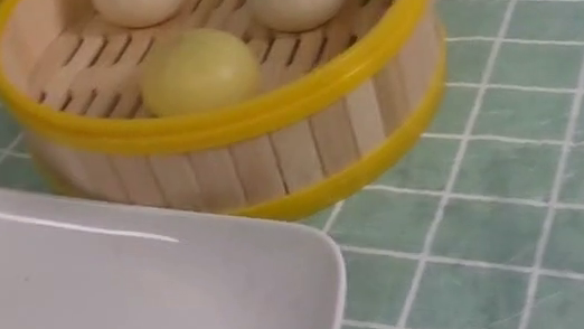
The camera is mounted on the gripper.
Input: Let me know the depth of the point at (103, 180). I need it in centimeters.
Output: 47 cm.
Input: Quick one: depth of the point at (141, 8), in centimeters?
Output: 55 cm.
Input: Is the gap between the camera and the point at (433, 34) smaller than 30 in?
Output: Yes.
